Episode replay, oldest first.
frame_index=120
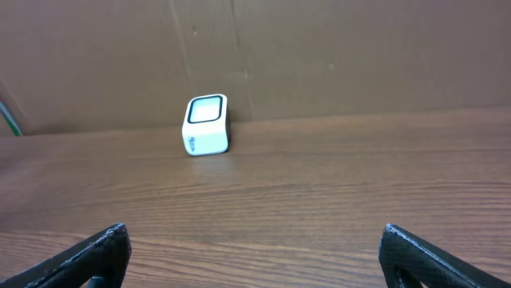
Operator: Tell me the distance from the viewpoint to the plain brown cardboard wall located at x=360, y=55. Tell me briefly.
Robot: 54.4 cm from the camera.
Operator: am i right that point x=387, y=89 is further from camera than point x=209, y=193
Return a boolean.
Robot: true
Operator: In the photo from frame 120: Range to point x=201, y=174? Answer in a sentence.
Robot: Point x=201, y=174 sits about 47.7 cm away.
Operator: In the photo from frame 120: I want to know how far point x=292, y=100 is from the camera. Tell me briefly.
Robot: Depth: 62.2 cm.
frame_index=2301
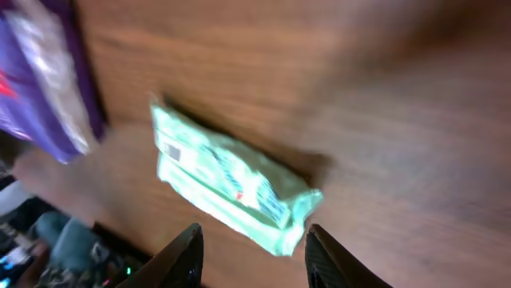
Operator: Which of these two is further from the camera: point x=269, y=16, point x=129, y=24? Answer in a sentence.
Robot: Point x=129, y=24, it's more distant.
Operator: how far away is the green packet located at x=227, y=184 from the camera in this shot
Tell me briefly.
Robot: Approximately 16.1 cm.
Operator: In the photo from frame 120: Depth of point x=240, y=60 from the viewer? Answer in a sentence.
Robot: Point x=240, y=60 sits about 60.2 cm away.
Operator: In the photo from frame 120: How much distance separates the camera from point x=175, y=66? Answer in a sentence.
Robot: It's about 64.0 cm away.
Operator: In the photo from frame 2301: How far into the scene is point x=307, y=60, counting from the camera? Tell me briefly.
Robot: Around 11.9 cm.
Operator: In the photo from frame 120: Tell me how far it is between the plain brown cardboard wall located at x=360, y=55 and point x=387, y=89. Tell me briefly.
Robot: About 9.9 cm, straight-line.
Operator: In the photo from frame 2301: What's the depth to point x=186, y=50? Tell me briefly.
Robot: About 15.1 cm.
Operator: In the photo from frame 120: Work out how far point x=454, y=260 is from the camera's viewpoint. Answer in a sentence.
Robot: It's about 6.6 cm away.
